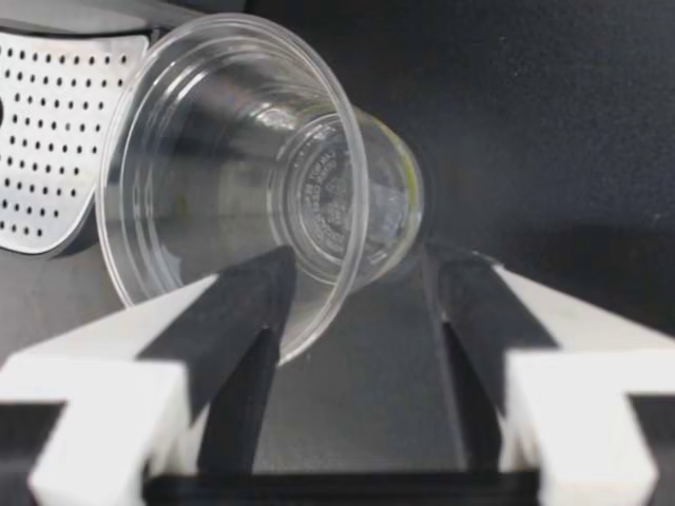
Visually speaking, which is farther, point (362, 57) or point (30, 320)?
point (30, 320)

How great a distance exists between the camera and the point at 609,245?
18.5 centimetres

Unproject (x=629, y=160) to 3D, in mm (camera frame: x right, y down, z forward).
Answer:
(80, -28, 181)

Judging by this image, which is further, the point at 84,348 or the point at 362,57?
the point at 362,57

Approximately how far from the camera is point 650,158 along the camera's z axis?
17.8 centimetres

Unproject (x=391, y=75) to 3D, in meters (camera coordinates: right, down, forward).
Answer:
(0.019, -0.061, 0.219)

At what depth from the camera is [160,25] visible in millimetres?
235

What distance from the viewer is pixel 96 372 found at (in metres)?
0.066

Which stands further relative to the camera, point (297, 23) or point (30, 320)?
point (30, 320)

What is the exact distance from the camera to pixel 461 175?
8.18 inches

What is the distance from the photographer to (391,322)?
22.3cm

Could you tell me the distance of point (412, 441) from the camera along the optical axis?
21.9cm

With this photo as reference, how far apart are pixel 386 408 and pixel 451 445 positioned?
0.025 m

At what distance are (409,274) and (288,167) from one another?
56 mm

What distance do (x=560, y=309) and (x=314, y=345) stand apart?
16.3 cm

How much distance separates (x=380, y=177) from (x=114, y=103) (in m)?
0.109

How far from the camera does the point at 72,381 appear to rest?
6.5 centimetres

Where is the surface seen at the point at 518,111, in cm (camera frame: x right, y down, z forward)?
(5.4, -4.5, 19.8)

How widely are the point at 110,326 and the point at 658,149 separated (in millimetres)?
153

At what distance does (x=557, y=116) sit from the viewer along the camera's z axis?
0.628 ft

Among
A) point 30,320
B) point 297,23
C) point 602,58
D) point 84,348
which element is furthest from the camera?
point 30,320

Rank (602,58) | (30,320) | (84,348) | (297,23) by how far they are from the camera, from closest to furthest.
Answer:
(84,348), (602,58), (297,23), (30,320)
